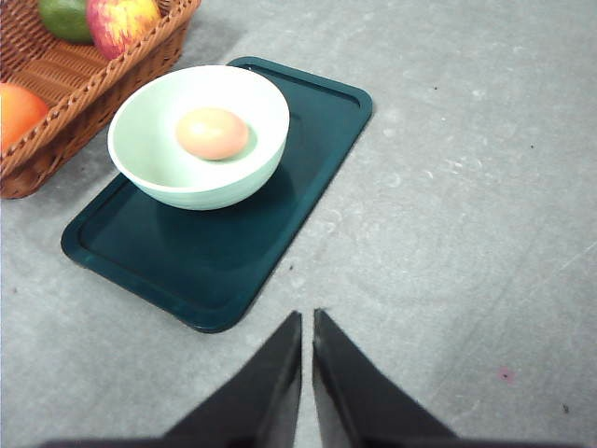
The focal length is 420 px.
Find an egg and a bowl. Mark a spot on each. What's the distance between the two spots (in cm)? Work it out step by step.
Egg: pixel (210, 133), depth ≈ 33.4 cm
Bowl: pixel (177, 177), depth ≈ 34.8 cm
Difference across the image ≈ 4.5 cm
Depth difference = 34.8 - 33.4 = 1.4 cm
Straight-line distance = √(difference across the image² + depth difference²) = √(4.5² + 1.4²) = 4.7 cm
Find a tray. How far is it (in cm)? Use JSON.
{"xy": [201, 265], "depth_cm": 31.4}
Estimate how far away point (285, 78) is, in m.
0.429
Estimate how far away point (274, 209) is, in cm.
34.0
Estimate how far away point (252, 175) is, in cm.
29.3
